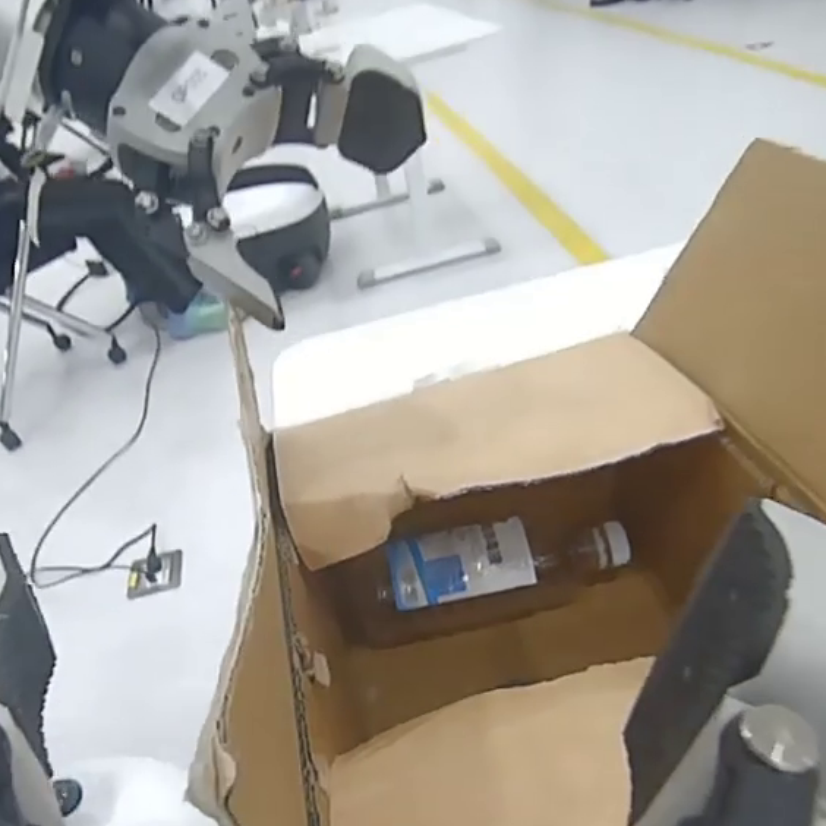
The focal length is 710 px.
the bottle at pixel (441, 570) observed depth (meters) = 0.451
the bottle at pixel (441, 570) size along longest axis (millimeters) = 173
